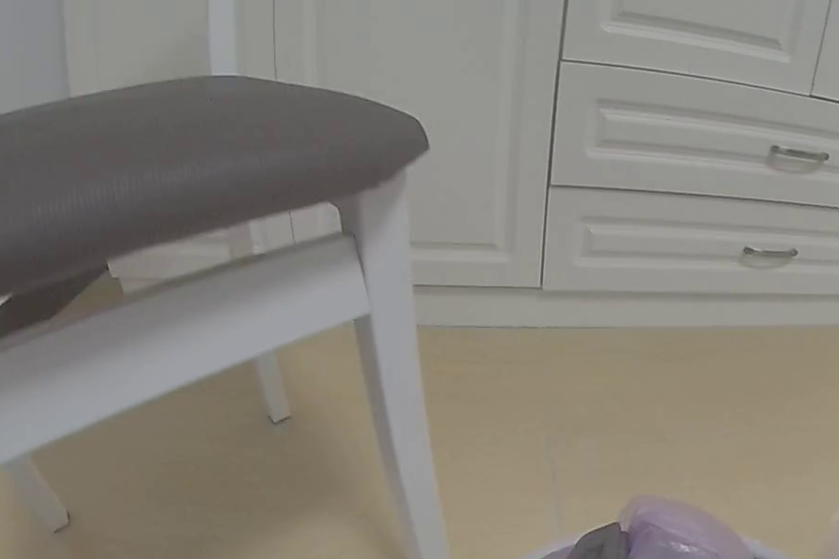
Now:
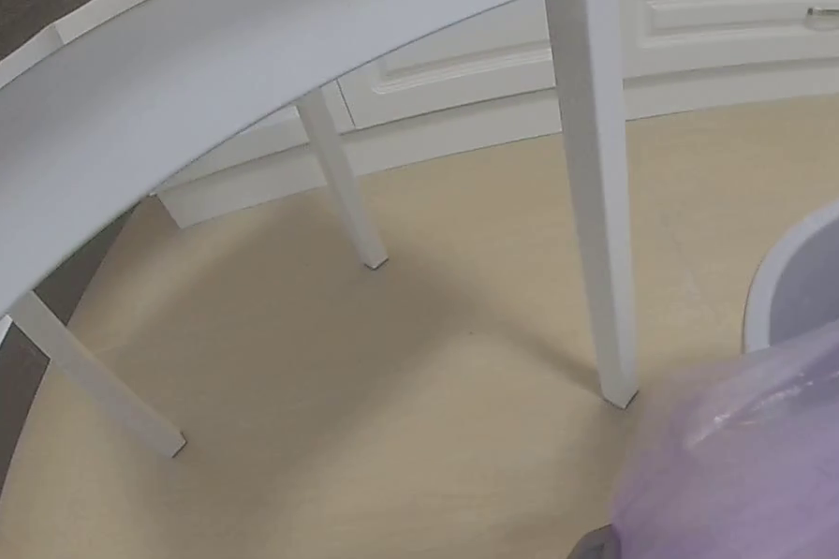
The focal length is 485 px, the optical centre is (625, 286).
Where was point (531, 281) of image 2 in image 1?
hidden
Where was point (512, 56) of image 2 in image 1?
[453, 251]
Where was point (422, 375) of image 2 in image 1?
[280, 541]
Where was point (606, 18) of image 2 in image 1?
[397, 340]
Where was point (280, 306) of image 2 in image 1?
[186, 429]
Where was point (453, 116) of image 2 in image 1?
hidden
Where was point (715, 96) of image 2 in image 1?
[644, 317]
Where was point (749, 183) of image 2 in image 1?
[646, 416]
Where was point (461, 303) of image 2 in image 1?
[336, 482]
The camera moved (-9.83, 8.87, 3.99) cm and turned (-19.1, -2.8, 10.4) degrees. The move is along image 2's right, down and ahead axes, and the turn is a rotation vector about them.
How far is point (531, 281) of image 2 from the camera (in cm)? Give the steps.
Match in image 1: hidden, so can't triangulate
Estimated depth ≈ 54.7 cm
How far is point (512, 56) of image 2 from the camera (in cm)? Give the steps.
Match in image 1: (453, 251)
Lens distortion: too large to triangulate
Estimated depth ≈ 66.4 cm
